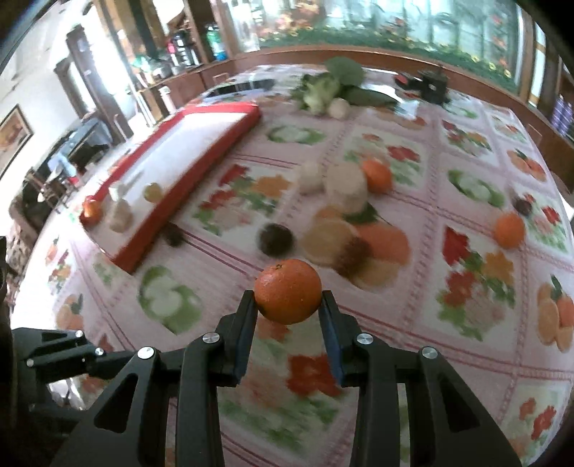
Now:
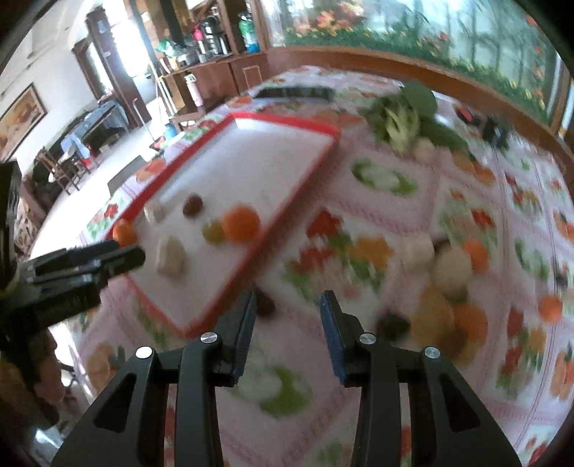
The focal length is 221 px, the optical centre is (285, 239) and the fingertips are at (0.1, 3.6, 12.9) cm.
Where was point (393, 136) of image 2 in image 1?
[309, 102]
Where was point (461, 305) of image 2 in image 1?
[366, 222]
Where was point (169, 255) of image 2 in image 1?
[119, 215]
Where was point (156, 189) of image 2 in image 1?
[120, 175]
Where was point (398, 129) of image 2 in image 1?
[312, 96]
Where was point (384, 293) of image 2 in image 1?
[275, 217]
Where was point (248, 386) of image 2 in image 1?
[156, 304]
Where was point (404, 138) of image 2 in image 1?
[318, 102]
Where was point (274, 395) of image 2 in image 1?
[175, 311]
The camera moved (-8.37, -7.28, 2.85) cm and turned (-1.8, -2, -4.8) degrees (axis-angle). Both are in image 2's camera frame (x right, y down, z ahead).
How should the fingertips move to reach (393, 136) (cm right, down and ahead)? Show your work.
Same point in image 1: (309, 102)
Lens distortion: too large to triangulate
Depth by eye ≈ 24.7 cm
Right of the camera ≈ 14.5 cm
Down from the camera ≈ -13.8 cm
From the fingertips = (right, down, depth) - fingertips = (14.5, -13.8, 24.7) - (0.1, 3.6, 12.9) = (14.4, -17.4, 11.8) cm
If I closed now, would that point be between the fingertips? no
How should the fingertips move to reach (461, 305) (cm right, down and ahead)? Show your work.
Same point in image 1: (366, 222)
Lens distortion: too large to triangulate
Depth by eye ≈ 14.7 cm
Right of the camera ≈ 16.1 cm
Down from the camera ≈ 6.0 cm
From the fingertips = (right, down, depth) - fingertips = (16.1, 6.0, 14.7) - (0.1, 3.6, 12.9) = (16.0, 2.4, 1.8) cm
If I closed now, would that point be between the fingertips? no
